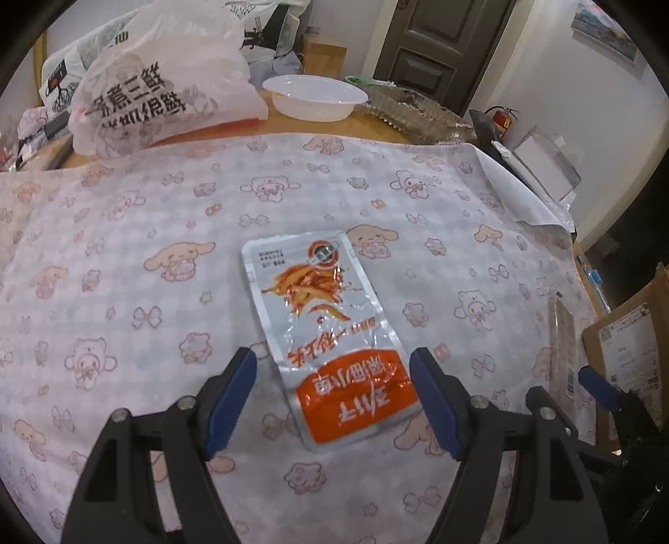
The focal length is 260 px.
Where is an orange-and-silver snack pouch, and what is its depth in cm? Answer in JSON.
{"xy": [330, 339], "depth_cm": 13.3}
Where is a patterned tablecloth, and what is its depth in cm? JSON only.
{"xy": [125, 234], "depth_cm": 14.0}
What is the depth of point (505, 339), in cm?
16.0
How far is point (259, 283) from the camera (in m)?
0.14
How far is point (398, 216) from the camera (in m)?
0.20
